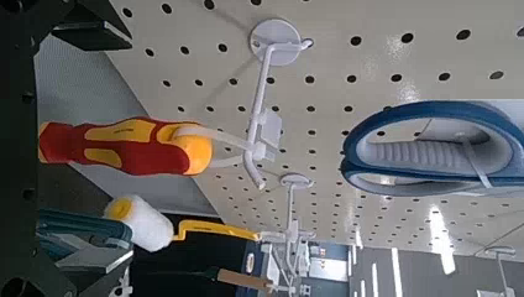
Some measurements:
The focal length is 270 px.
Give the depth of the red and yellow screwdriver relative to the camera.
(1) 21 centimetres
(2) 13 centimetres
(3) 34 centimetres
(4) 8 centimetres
(2)
